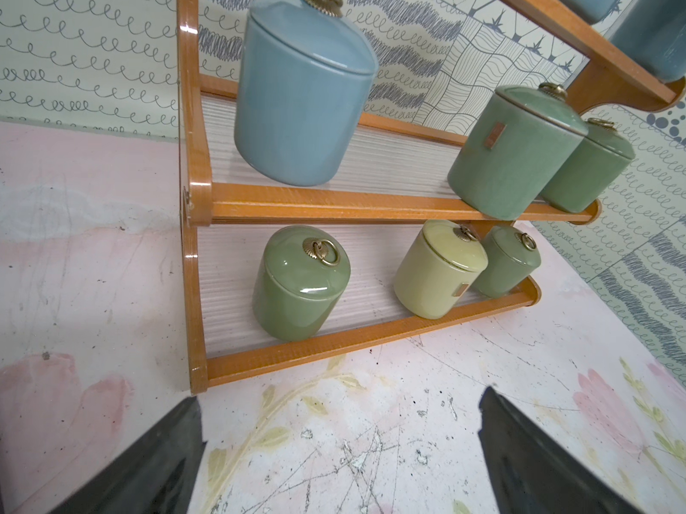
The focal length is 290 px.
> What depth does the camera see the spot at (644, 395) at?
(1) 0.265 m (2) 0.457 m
(2) 0.457 m
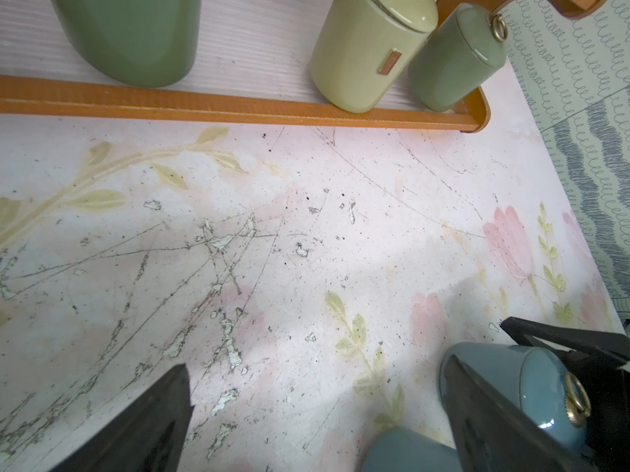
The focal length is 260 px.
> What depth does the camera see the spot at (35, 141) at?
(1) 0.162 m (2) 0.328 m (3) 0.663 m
(1) 0.162 m
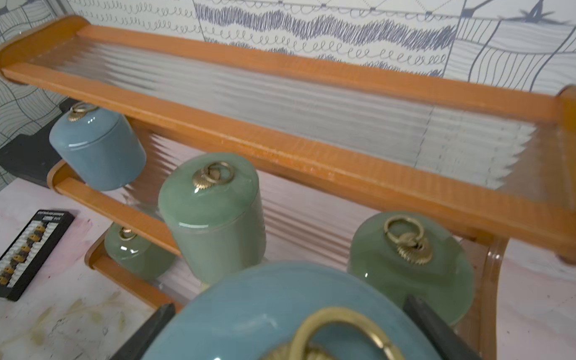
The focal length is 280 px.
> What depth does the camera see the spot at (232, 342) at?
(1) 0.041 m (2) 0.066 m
(2) 0.066 m
